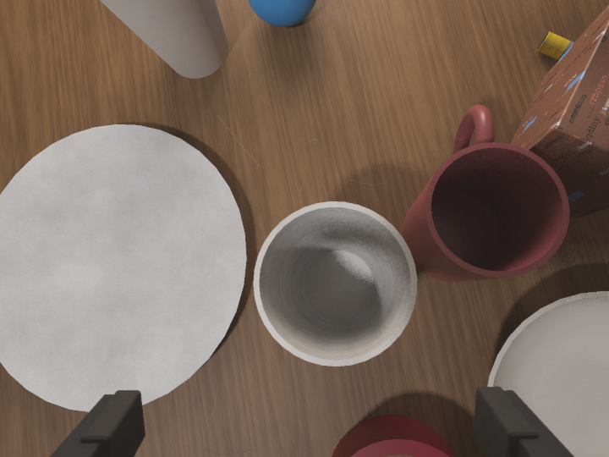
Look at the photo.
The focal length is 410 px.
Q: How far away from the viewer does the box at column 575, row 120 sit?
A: roughly 20.6 centimetres
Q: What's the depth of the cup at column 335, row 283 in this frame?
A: roughly 29.5 centimetres
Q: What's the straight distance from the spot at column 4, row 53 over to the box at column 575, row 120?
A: roughly 44.8 centimetres
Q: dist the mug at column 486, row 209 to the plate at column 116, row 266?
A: roughly 28.2 centimetres
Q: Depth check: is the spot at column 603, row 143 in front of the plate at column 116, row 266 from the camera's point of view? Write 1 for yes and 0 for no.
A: 1
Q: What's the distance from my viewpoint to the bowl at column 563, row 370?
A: roughly 27.0 centimetres
